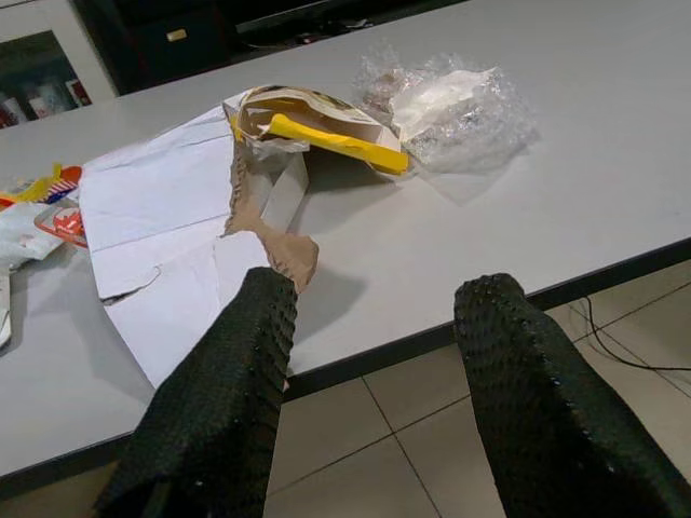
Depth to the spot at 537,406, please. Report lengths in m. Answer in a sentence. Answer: Relative to the camera, the spot at 537,406 sits at a depth of 0.066 m.
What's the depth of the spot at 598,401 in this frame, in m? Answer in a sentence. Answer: Along the camera's viewing axis, the spot at 598,401 is 0.061 m out.
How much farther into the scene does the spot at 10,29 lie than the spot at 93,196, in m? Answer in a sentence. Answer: In this image, the spot at 10,29 is behind the spot at 93,196 by roughly 0.713 m.
